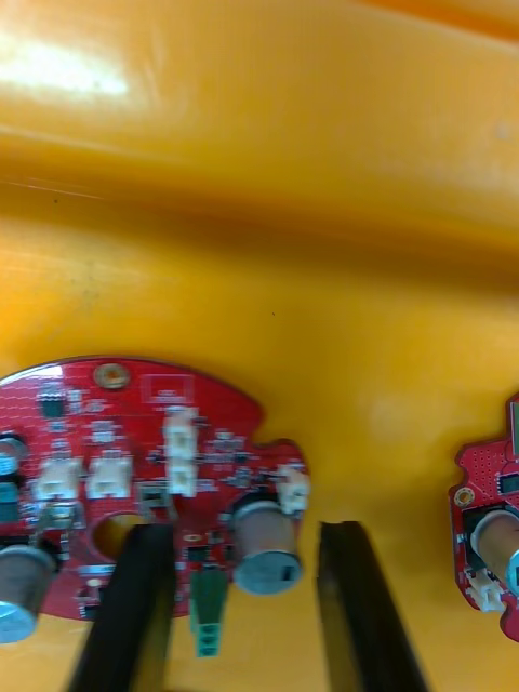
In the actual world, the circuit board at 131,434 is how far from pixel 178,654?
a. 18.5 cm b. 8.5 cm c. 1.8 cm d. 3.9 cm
b
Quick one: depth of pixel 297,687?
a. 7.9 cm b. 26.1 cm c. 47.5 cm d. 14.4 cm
d
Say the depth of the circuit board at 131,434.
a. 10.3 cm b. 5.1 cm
a
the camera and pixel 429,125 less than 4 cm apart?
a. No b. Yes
a
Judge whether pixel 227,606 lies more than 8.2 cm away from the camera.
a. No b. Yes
b
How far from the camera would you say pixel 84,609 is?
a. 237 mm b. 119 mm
b
